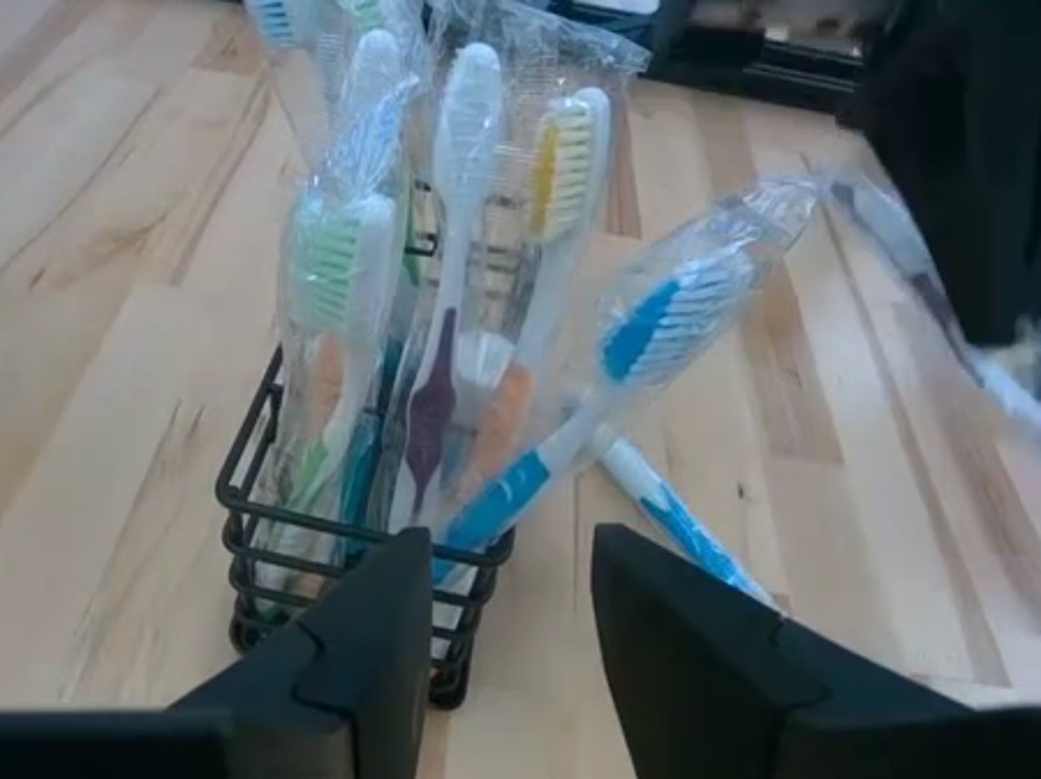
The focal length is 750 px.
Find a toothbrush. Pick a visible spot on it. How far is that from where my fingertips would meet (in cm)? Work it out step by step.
Where the fingertips would meet: at (520, 554), depth ≈ 11.0 cm
Toothbrush: at (572, 169), depth ≈ 15.0 cm
Ahead = object depth − fingertip depth = 15.0 − 11.0 = 4.0 cm
Right of the fingertips ≈ 1.4 cm
Down from the fingertips ≈ -7.0 cm
Straight-line distance = √(ahead² + right² + down²) = √(4.0² + 1.4² + (-7.0)²) = 8.2 cm
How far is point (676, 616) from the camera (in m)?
0.08
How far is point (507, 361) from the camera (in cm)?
17.5
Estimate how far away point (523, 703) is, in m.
0.26
